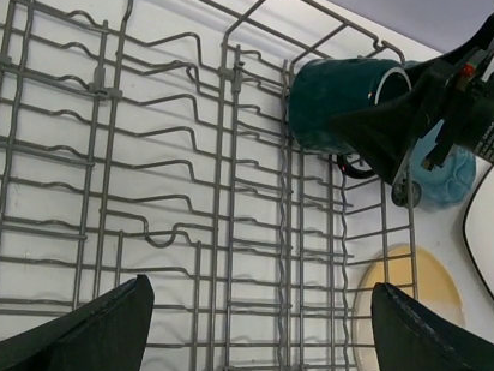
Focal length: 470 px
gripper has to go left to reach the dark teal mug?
No
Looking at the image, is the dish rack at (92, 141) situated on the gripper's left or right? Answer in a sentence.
In the photo, the dish rack is found to the left of the gripper.
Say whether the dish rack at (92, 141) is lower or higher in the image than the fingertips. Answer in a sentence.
The dish rack at (92, 141) is higher in the image.
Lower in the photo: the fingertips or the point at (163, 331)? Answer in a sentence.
The point at (163, 331) is lower in the photo.
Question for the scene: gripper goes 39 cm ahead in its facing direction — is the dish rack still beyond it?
No
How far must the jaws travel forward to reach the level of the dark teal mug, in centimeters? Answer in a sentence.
The axial distance from the jaws to the dark teal mug is 29 cm.
